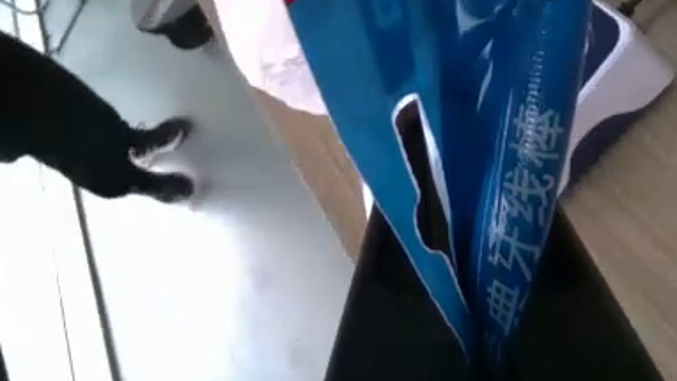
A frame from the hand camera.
1. What depth does the camera see the packet located at [490, 62] at?
A) 0.04 meters
B) 0.01 meters
C) 0.02 meters
D) 0.07 meters
D) 0.07 meters
2. Measure how far the scanner located at [612, 71] and the packet located at [490, 62] are from each other.
A) 0.11 meters
B) 0.22 meters
C) 0.46 meters
B) 0.22 meters
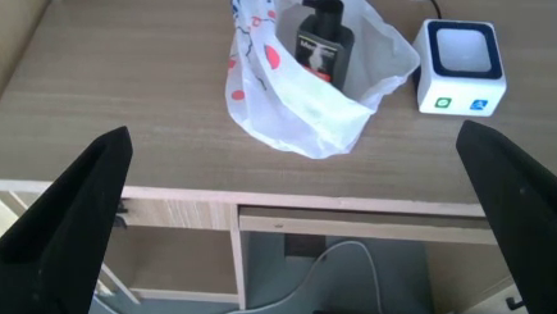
3. What depth does the camera see the bag located at [306, 110] at?
A) 0.23 meters
B) 0.45 meters
B) 0.45 meters
4. Measure how far the bottle located at [322, 40] and the scanner located at [460, 64] are from each other.
A) 0.17 meters
B) 0.10 meters
C) 0.06 meters
A) 0.17 meters
